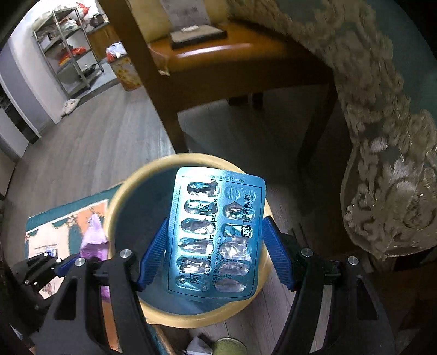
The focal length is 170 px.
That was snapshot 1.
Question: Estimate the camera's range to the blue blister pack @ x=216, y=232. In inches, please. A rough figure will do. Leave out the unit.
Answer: 4

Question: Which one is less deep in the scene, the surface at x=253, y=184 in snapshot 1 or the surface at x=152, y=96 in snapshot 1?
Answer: surface at x=253, y=184 in snapshot 1

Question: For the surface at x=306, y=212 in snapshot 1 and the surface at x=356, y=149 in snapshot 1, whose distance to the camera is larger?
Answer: surface at x=306, y=212 in snapshot 1

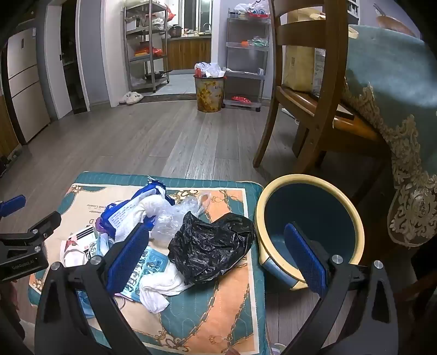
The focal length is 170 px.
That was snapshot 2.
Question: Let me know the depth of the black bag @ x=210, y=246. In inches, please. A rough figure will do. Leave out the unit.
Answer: 9

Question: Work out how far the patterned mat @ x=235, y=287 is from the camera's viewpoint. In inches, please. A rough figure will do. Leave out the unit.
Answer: 9

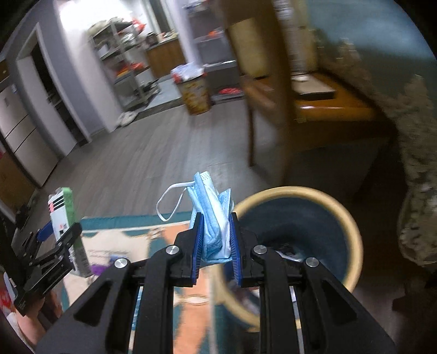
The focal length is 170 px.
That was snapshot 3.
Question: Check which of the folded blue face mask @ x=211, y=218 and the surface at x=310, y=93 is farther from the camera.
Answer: surface at x=310, y=93

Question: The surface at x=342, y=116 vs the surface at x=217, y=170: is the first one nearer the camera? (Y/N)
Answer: Y

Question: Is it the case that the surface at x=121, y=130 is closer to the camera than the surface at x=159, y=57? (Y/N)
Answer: Y

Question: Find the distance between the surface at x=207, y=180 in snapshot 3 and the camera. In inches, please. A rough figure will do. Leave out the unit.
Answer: 6

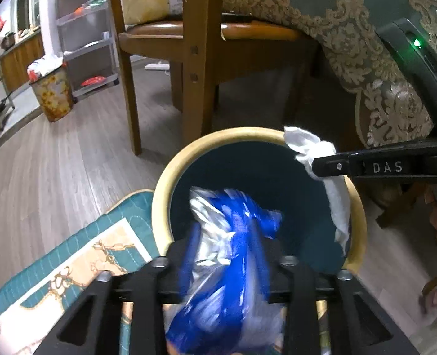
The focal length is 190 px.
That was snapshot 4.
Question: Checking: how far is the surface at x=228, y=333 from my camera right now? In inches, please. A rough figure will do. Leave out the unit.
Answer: 3

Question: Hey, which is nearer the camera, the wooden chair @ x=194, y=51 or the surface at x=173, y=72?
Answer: wooden chair @ x=194, y=51

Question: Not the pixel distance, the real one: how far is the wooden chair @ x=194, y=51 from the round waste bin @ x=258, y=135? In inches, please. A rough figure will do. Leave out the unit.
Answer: 6

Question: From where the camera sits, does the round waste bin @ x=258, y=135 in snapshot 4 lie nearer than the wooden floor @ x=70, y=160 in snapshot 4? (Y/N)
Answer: Y

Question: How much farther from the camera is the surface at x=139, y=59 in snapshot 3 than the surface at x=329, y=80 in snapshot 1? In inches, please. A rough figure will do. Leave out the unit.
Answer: 78

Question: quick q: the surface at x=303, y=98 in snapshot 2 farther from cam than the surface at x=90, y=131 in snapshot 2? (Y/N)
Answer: N

